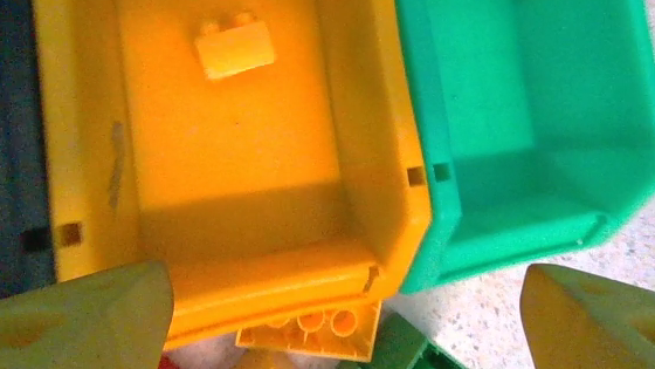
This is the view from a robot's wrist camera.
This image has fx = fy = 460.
left or right to line up w/ the yellow-orange plastic bin at (270,179)?
A. right B. left
B

What is the depth value of the yellow-orange plastic bin at (270,179)?
A. 23 cm B. 62 cm C. 103 cm D. 37 cm
A

